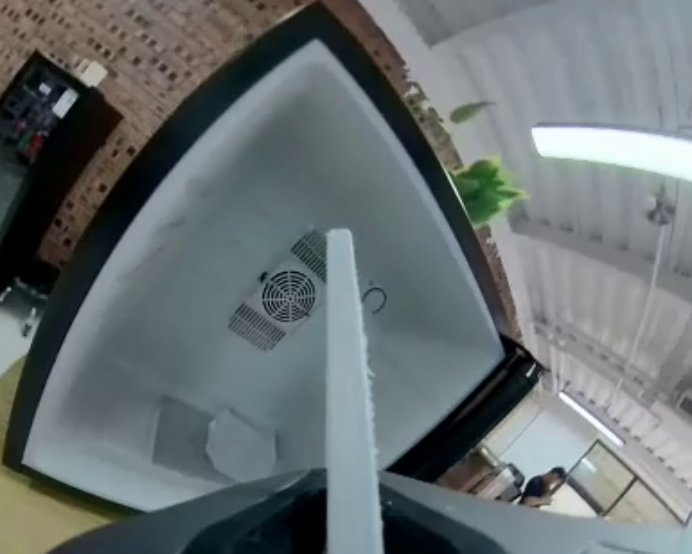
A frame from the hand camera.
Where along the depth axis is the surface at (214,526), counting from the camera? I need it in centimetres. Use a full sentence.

Seen from the camera, the surface at (214,526) lies at a depth of 4.8 centimetres.

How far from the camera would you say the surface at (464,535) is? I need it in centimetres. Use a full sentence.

The surface at (464,535) lies at roughly 4.7 centimetres from the camera.

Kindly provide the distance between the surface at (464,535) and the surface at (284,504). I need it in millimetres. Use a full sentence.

distance from the surface at (464,535) to the surface at (284,504) is roughly 53 millimetres

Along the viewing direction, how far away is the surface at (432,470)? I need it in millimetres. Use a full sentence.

The range from the camera to the surface at (432,470) is 278 millimetres.

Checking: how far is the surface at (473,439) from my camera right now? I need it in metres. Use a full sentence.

In this image, the depth of the surface at (473,439) is roughly 0.281 metres.

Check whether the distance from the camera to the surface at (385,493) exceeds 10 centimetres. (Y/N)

N

